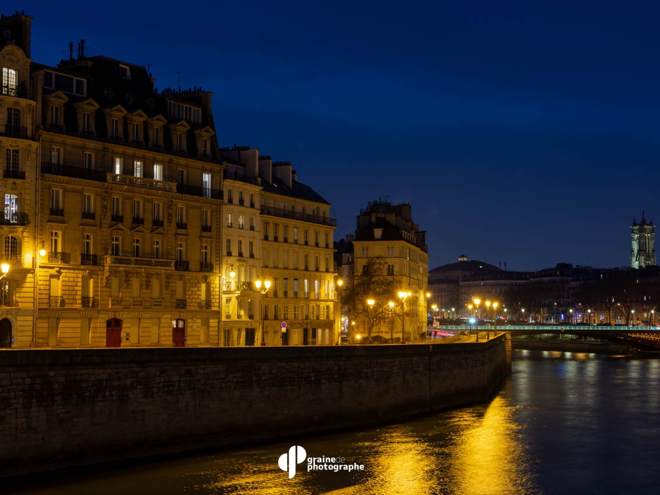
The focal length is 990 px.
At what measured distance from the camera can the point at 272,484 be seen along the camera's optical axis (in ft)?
111

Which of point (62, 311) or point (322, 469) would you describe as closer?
point (322, 469)

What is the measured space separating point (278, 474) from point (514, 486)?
8.38 m

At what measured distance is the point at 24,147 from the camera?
2079 inches

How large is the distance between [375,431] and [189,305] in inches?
865

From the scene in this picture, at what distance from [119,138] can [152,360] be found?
26724 mm

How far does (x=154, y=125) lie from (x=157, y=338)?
44.2 ft

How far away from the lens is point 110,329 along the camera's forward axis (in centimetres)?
5903

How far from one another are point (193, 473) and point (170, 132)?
34.1 metres

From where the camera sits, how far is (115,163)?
59902 mm

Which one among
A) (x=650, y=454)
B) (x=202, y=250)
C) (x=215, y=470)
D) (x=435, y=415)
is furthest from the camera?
(x=202, y=250)

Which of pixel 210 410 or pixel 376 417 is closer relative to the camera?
pixel 210 410

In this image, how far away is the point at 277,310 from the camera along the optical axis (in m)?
79.8

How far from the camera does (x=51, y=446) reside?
32497 millimetres

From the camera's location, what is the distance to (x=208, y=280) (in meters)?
66.4

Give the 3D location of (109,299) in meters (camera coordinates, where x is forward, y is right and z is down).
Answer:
(58.56, -13.06, 3.06)

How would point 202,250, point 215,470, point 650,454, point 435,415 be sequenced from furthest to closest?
1. point 202,250
2. point 435,415
3. point 650,454
4. point 215,470

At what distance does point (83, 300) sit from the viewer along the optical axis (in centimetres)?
5734

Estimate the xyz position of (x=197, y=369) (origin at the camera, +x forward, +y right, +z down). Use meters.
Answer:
(38.75, -5.21, 4.78)

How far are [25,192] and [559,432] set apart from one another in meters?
30.3

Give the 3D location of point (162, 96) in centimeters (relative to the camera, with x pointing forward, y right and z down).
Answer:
(6743, -1140, -1029)

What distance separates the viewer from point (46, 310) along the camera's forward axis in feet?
180

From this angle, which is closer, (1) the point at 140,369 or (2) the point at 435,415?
(1) the point at 140,369
